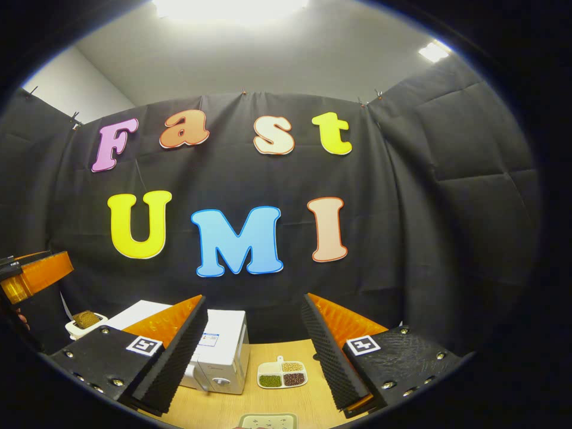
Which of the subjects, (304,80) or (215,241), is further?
(304,80)

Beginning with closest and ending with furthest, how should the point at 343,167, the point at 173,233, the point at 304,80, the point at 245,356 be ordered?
the point at 245,356
the point at 173,233
the point at 343,167
the point at 304,80

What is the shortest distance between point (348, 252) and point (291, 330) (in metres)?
0.442

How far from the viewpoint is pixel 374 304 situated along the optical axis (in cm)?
71.0

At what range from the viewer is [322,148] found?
781 mm

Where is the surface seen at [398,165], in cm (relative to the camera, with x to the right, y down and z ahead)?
(50.9, -24.4, 71.0)

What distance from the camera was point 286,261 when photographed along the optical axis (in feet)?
2.253

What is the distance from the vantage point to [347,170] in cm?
78.6

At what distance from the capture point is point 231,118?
0.709m

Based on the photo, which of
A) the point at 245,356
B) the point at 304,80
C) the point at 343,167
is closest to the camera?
the point at 245,356

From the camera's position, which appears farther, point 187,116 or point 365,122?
point 365,122

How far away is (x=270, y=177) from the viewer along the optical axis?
71.1 centimetres

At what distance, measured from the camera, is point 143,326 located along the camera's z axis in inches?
2.60

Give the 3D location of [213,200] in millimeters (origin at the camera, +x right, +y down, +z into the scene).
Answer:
(-264, -59, 651)

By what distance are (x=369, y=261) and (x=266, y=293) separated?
0.447 m

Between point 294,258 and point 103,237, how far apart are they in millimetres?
814

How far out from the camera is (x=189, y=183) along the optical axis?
0.634m

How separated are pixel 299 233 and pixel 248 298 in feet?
1.120

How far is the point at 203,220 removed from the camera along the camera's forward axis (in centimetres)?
63.4

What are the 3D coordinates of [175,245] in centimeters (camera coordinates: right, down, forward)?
(-40.0, 13.1, 59.7)

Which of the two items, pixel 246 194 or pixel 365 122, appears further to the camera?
pixel 365 122

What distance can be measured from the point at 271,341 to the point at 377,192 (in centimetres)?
85.3

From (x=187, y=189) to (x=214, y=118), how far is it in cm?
38.3
